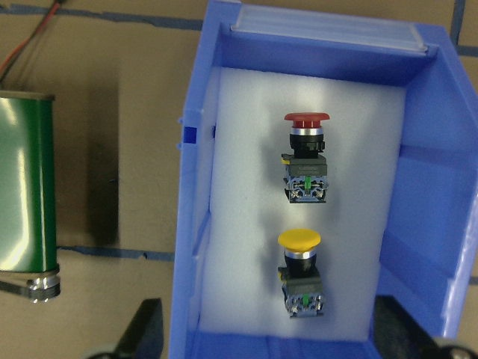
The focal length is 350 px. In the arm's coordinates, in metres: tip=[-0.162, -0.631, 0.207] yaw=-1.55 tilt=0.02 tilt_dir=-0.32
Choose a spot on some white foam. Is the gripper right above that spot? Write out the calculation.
White foam: pixel (251, 209)
Spot straight below the gripper: (252, 222)
Error right in the image: about -0.001 m
Error up in the image: about 0.012 m
Image right, in the arm's axes = (cos(yaw), sin(yaw)) = (cos(-1.55), sin(-1.55)) = (0.021, -1.000)
Image up, in the arm's axes = (-sin(yaw), cos(yaw)) = (1.000, 0.021)
Move = error right * image right + error up * image up = -0.001 * (0.021, -1.000) + 0.012 * (1.000, 0.021) = (0.012, 0.001) m
Goal = tip + move = (-0.162, -0.631) + (0.012, 0.001) = (-0.150, -0.630) m
Distance to move = sqrt(0.012^2 + 0.001^2) = 0.012 m
Lined up (within 0.02 m)? 0.012 < 0.02, so yes
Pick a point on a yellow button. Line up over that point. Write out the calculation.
Yellow button: pixel (301, 239)
Spot straight below the gripper: (252, 222)
Error right in the image: about 0.044 m
Error up in the image: about -0.012 m
Image right, in the arm's axes = (cos(yaw), sin(yaw)) = (cos(-1.55), sin(-1.55)) = (0.021, -1.000)
Image up, in the arm's axes = (-sin(yaw), cos(yaw)) = (1.000, 0.021)
Move = error right * image right + error up * image up = 0.044 * (0.021, -1.000) + (-0.012) * (1.000, 0.021) = (-0.011, -0.044) m
Goal = tip + move = (-0.162, -0.631) + (-0.011, -0.044) = (-0.173, -0.675) m
Distance to move = sqrt((-0.011)^2 + (-0.044)^2) = 0.045 m
Lined up already (within 0.02 m)? 0.045 >= 0.02, so no
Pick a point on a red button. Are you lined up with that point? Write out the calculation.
Red button: pixel (304, 120)
Spot straight below the gripper: (252, 222)
Error right in the image: about 0.044 m
Error up in the image: about 0.094 m
Image right, in the arm's axes = (cos(yaw), sin(yaw)) = (cos(-1.55), sin(-1.55)) = (0.021, -1.000)
Image up, in the arm's axes = (-sin(yaw), cos(yaw)) = (1.000, 0.021)
Move = error right * image right + error up * image up = 0.044 * (0.021, -1.000) + 0.094 * (1.000, 0.021) = (0.095, -0.042) m
Goal = tip + move = (-0.162, -0.631) + (0.095, -0.042) = (-0.067, -0.673) m
Distance to move = sqrt(0.095^2 + (-0.042)^2) = 0.104 m
Lined up (within 0.02 m)? 0.104 >= 0.02, so no
